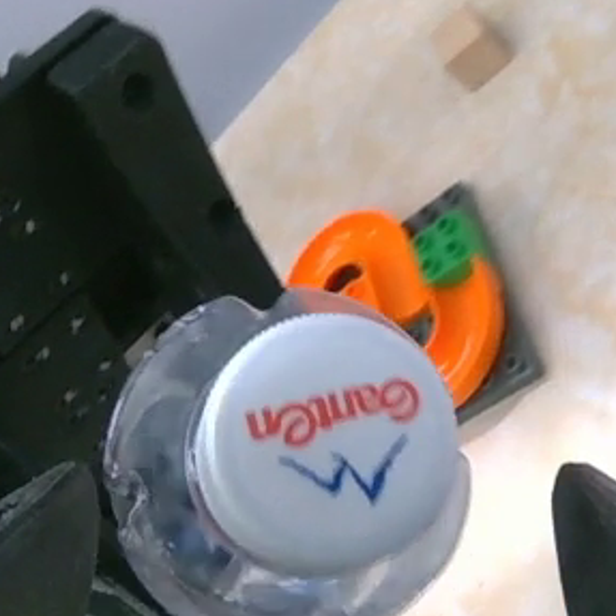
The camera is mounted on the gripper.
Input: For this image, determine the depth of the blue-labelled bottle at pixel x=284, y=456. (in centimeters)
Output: 11.0
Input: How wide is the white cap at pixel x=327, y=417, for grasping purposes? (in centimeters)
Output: 3.3
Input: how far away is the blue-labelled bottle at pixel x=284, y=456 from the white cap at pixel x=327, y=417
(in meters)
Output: 0.007
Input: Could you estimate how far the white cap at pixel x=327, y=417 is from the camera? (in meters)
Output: 0.112
